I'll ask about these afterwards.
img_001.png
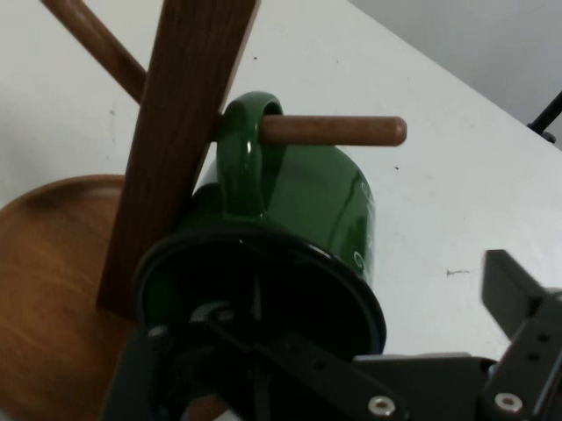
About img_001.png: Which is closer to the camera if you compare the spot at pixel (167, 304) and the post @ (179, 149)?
the post @ (179, 149)

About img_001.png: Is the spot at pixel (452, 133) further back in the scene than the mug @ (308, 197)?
yes

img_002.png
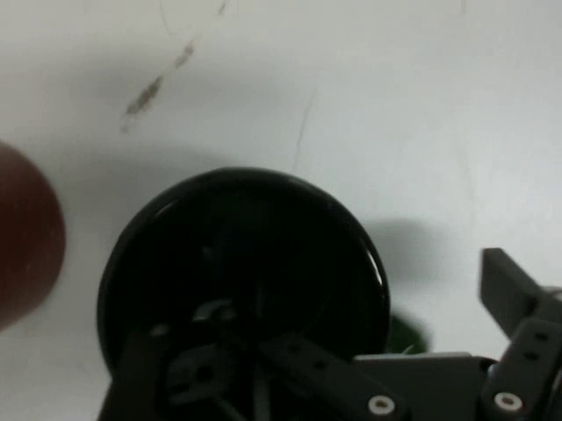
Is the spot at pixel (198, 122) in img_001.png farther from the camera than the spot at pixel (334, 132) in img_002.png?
no

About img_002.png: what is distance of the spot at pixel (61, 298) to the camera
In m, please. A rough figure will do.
0.24 metres

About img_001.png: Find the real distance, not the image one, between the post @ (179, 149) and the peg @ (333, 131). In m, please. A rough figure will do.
0.05 metres

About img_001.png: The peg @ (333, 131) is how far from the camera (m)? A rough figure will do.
0.16 metres

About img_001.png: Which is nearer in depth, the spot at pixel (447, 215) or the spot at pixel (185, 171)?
the spot at pixel (185, 171)

